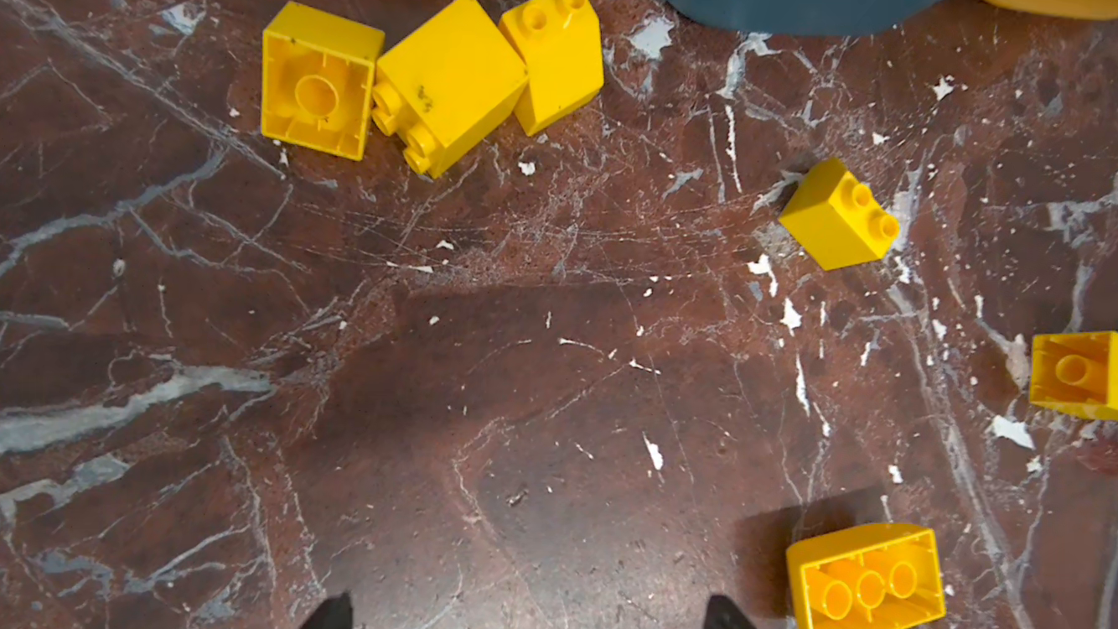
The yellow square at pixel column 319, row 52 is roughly 1.2 inches across.
